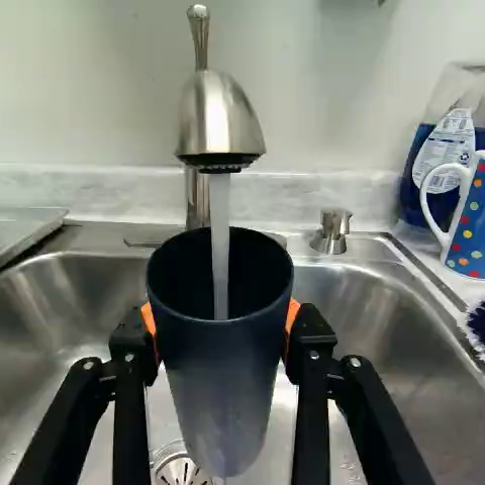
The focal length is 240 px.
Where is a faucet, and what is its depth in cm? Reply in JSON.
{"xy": [327, 241], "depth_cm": 35.6}
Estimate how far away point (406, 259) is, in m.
0.338
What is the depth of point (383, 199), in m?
0.403
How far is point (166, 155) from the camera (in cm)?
42.6
